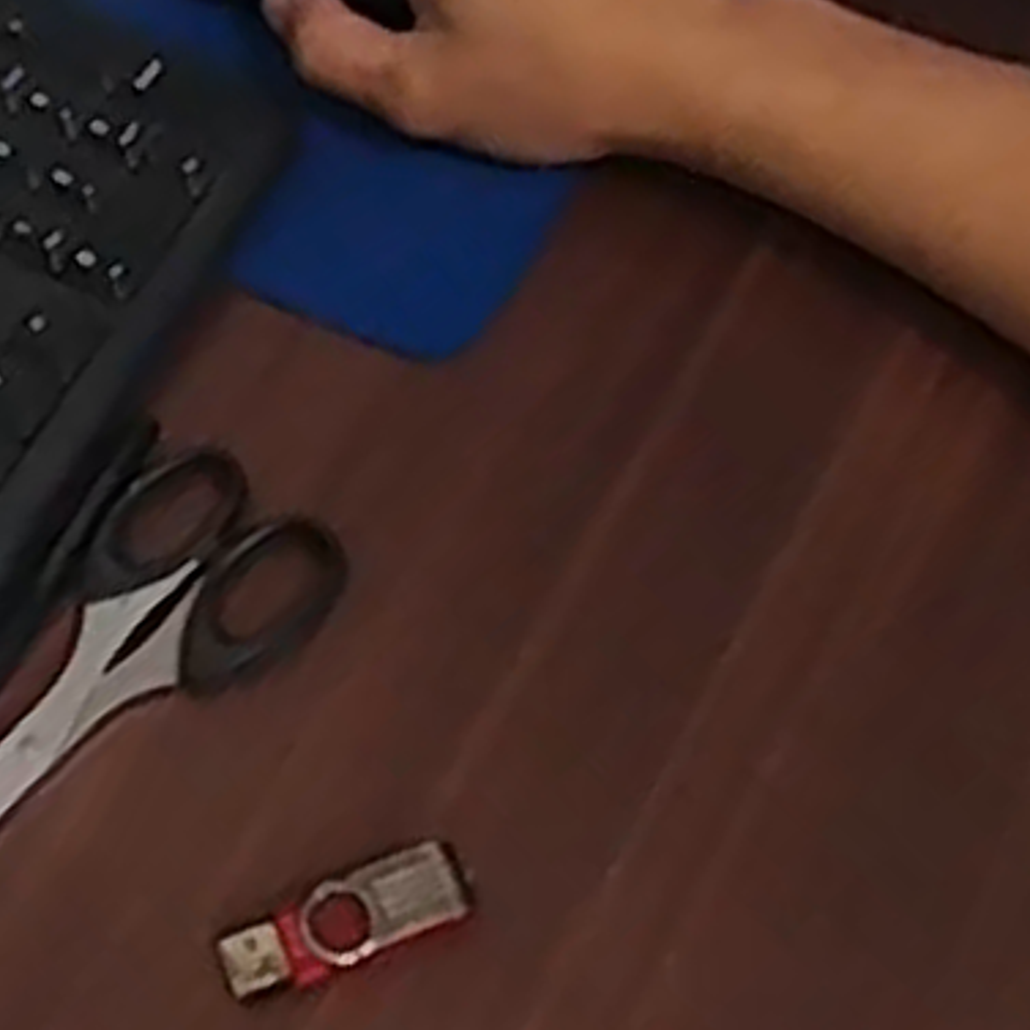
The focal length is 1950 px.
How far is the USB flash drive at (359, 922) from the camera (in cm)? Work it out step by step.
Edges: (222, 978), (462, 870)
True size ≈ 5.6 cm
Size in the image = √((462 - 222)² + (978 - 870)²) = 263 px
Depth = focal length · true size / size in the image = 1950 · 5.6 / 263 = 41.5 cm
